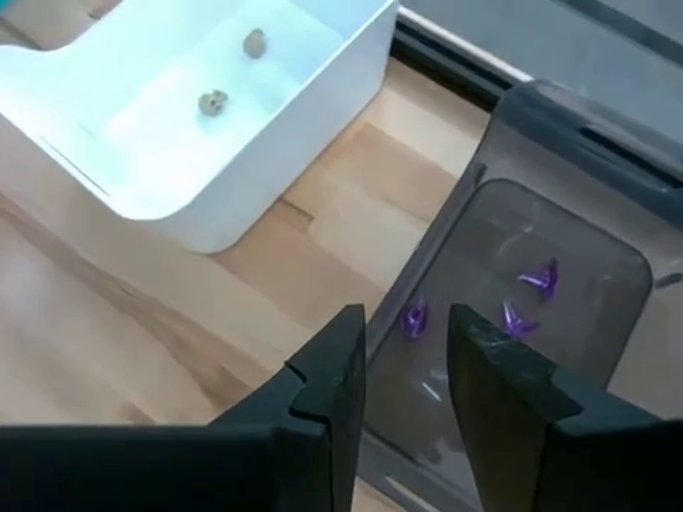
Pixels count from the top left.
In this image, the depth of the dark grey bin seen at (602, 285) is roughly 26 cm.
Looking through the camera, the white bin seen at (189, 115) is about 31 cm away.
The distance from the camera to the spot at (585, 278) is 26 cm.
